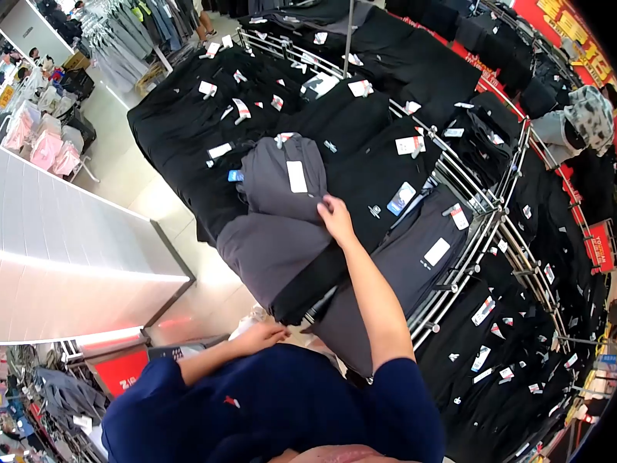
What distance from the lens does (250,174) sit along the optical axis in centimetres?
66.3

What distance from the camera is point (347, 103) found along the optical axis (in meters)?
0.674

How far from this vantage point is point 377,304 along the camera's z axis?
44.7cm

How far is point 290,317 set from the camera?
1.962ft

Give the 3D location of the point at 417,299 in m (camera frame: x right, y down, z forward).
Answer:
(0.367, 0.225, 0.711)

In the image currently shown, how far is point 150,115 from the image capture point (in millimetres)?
768

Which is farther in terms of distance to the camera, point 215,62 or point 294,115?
point 215,62

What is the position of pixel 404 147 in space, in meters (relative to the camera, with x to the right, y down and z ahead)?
(0.299, -0.257, 0.658)

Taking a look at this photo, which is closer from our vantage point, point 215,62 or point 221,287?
point 215,62

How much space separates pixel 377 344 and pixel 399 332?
4.7 cm

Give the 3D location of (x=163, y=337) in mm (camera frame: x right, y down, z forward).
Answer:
(-996, 749, 1314)

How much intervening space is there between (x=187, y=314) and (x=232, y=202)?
106.7 cm

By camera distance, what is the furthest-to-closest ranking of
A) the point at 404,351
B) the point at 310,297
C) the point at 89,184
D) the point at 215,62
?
the point at 89,184, the point at 215,62, the point at 310,297, the point at 404,351

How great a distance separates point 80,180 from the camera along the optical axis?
1.526m

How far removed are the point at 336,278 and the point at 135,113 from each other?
1.098 metres

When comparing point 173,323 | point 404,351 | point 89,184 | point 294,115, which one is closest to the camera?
point 404,351

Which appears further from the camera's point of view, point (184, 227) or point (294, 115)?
point (184, 227)

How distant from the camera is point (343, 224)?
561mm

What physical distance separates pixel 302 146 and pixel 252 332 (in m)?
0.546

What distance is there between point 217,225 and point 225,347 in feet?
1.143

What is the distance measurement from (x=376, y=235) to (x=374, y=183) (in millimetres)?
162

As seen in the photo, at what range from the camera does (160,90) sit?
80.2 centimetres

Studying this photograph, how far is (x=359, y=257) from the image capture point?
509 mm
